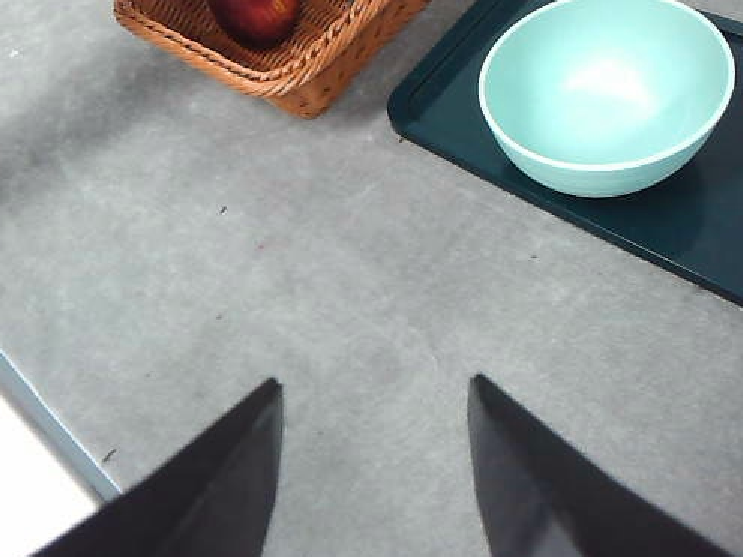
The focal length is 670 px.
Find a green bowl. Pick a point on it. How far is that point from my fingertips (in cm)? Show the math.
Where the fingertips would meet: pixel (377, 399), depth ≈ 12.3 cm
Green bowl: pixel (605, 87), depth ≈ 39.3 cm
Forward = object depth − fingertip depth = 39.3 − 12.3 = 27.0 cm
Right of the fingertips ≈ 13.4 cm
Down from the fingertips ≈ -11.6 cm
Total distance = √(forward² + right² + down²) = √(27.0² + 13.4² + (-11.6)²) = 32.3 cm
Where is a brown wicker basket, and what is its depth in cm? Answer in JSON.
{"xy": [302, 74], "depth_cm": 39.1}
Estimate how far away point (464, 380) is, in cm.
33.3
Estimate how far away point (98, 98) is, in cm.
52.3
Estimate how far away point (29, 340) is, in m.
0.415
